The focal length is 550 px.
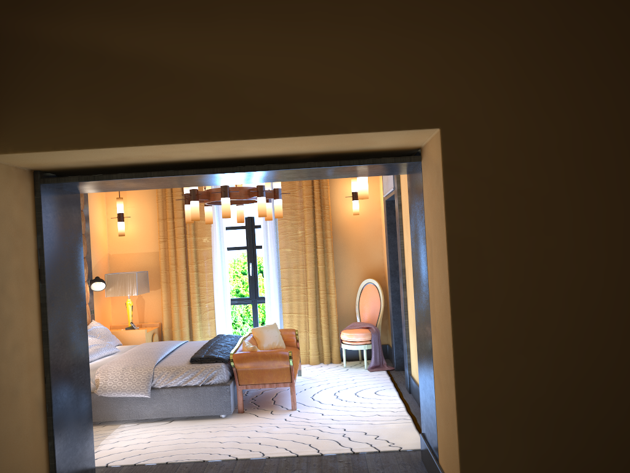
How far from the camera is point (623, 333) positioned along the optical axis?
290 cm

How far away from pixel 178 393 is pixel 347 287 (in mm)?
3145

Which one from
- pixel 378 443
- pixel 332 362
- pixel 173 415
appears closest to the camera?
pixel 378 443

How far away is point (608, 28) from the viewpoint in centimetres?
291

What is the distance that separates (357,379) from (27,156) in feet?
15.1

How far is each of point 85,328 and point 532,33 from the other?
3.53 meters

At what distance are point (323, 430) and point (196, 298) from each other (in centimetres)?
336

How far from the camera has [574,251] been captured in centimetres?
291

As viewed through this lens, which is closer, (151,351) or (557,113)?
(557,113)

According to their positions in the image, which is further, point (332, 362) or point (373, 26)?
point (332, 362)

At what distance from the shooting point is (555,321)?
2906mm

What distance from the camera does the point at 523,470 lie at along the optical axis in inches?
114

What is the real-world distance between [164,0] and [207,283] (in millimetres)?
5050

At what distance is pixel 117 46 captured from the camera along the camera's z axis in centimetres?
294

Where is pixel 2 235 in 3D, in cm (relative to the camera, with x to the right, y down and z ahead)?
(-178, -7, 311)

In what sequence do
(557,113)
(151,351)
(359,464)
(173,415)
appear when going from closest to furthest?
1. (557,113)
2. (359,464)
3. (173,415)
4. (151,351)

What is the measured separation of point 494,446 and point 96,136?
8.87ft

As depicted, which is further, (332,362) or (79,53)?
(332,362)

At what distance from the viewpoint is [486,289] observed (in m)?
2.91

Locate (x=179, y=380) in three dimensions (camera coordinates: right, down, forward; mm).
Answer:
(-1304, 1282, 5266)

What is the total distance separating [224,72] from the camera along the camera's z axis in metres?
2.93

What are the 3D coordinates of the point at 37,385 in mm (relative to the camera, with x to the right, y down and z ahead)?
(-1728, 853, 3393)

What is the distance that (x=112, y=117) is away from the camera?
2933 millimetres
